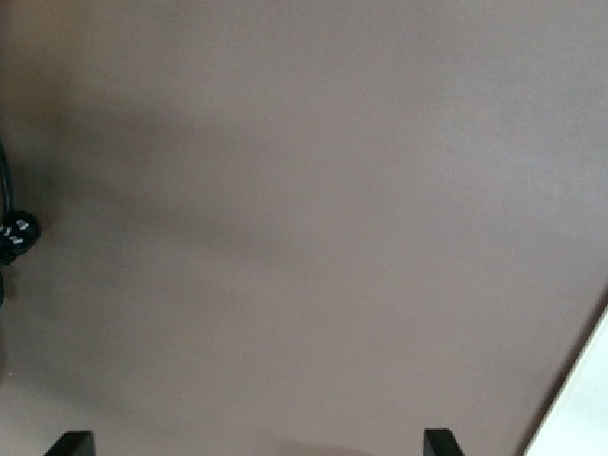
Question: Camera distance of the point at x=310, y=109? Tell me briefly.
Answer: The point at x=310, y=109 sits about 0.491 m away.

Question: Camera distance of the point at x=592, y=159? Tell me briefly.
Answer: The point at x=592, y=159 sits about 0.477 m away.

Question: Camera distance of the point at x=458, y=52? Tell me briefly.
Answer: The point at x=458, y=52 sits about 0.472 m away.

Question: Camera distance of the point at x=288, y=413? Tell me briefly.
Answer: The point at x=288, y=413 sits about 0.546 m away.

Question: Camera distance of the point at x=351, y=269? Tell me briefly.
Answer: The point at x=351, y=269 sits about 0.513 m away.

Question: Camera distance of the point at x=170, y=155? Tell me briefly.
Answer: The point at x=170, y=155 sits about 0.508 m away.

